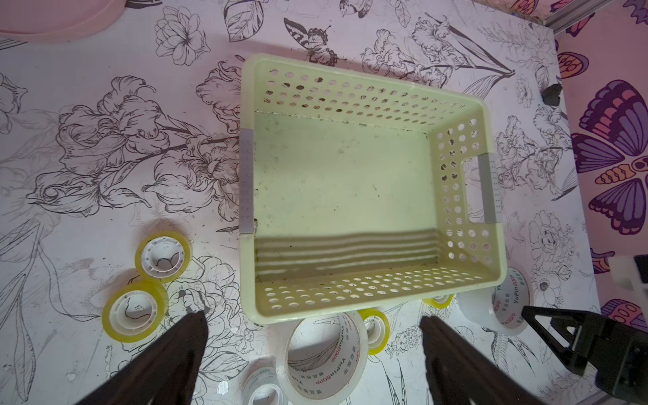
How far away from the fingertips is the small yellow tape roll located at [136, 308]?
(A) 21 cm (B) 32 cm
A
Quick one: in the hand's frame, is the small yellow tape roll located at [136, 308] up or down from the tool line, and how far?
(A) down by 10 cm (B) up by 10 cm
A
